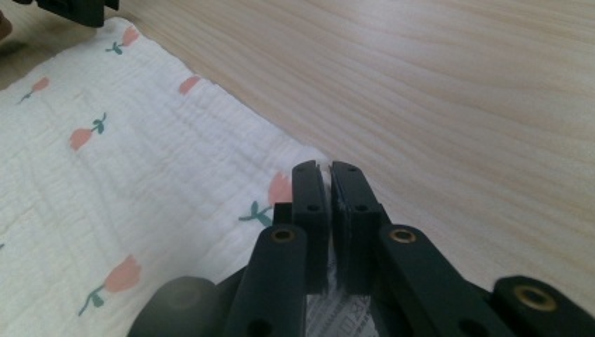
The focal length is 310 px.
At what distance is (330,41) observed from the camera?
0.592ft

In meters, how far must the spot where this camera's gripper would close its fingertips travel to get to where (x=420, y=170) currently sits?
0.045

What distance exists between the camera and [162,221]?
0.462ft

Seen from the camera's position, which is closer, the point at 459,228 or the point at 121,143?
the point at 459,228

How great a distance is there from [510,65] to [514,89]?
15 mm

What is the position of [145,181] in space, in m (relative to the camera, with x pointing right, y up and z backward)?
(-0.077, -0.007, -0.155)

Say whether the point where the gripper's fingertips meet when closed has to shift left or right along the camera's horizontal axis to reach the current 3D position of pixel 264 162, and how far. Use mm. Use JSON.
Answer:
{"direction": "left", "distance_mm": 24}

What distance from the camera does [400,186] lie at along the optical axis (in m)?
0.125

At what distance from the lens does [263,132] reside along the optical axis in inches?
6.12

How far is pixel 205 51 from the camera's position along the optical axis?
204 millimetres

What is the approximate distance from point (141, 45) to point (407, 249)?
0.241 metres

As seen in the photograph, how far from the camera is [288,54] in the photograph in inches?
7.22

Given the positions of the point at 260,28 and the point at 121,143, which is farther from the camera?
the point at 260,28

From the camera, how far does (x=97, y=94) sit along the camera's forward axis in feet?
0.674

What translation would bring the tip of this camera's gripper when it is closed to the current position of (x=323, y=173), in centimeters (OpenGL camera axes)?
(0.2, 0.4, -1.2)

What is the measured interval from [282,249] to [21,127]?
9.31 inches

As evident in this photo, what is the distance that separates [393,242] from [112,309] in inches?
4.73

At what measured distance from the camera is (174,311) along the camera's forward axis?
52 mm

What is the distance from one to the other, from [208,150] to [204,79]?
57 millimetres

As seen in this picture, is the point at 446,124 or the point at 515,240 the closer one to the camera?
the point at 515,240

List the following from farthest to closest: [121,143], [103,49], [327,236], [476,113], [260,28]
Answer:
[103,49], [260,28], [121,143], [476,113], [327,236]

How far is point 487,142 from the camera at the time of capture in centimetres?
12.6

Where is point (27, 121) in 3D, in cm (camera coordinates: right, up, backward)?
(-18.6, 3.2, -20.8)

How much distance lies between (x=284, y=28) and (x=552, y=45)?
14.4cm

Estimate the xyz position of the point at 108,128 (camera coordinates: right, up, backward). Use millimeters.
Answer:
(-114, 24, -184)

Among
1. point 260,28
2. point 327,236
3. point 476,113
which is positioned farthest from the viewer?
point 260,28

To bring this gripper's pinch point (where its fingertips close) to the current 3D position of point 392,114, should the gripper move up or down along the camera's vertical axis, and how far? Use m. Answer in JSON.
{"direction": "up", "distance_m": 0.032}
